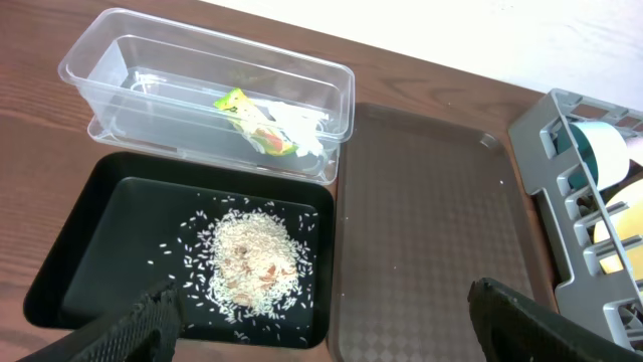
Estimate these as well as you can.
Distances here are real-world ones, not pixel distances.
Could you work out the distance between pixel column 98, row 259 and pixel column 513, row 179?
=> Best guess: 60.0 centimetres.
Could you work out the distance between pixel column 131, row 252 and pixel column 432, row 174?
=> Best guess: 42.2 centimetres.
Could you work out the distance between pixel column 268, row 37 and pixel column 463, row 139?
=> Best guess: 39.5 centimetres.
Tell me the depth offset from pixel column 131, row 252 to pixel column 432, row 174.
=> It's 16.1 centimetres deeper.
